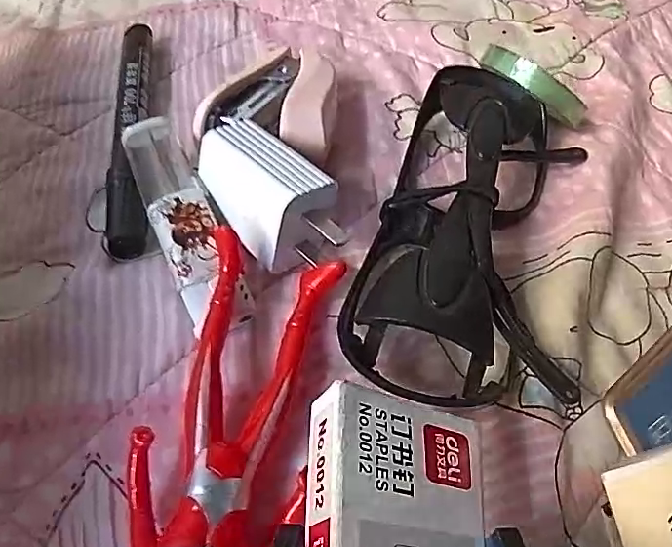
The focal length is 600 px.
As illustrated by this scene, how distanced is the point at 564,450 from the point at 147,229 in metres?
0.147

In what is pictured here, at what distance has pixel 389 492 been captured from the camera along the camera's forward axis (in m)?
0.104

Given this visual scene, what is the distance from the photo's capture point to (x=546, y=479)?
5.86 inches

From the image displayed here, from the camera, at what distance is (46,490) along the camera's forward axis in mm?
144

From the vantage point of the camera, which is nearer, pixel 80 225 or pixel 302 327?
pixel 302 327

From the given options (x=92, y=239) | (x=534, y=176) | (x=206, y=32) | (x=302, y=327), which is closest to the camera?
(x=302, y=327)

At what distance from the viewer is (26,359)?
6.58 inches

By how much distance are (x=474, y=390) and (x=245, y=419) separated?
6.2cm

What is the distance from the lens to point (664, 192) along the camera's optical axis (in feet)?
0.721

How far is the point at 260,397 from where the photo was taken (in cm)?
15.2

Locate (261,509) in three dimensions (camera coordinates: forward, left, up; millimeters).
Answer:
(141, 19, -58)

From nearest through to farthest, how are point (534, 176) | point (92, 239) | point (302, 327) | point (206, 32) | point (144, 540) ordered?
1. point (144, 540)
2. point (302, 327)
3. point (92, 239)
4. point (534, 176)
5. point (206, 32)

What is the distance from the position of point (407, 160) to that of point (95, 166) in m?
0.117

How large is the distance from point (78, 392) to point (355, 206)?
4.23 inches

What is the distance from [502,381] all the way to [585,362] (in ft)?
0.103

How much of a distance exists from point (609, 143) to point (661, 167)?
0.027 meters

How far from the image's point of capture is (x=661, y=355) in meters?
0.130

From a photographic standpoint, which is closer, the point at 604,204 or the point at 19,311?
the point at 19,311

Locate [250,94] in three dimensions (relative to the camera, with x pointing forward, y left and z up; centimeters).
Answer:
(21.3, 3.2, 6.6)

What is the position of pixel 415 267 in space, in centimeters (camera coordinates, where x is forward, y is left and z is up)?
(16.1, -2.1, 0.2)

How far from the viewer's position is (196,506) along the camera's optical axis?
0.422 ft

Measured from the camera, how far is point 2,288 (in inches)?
7.18
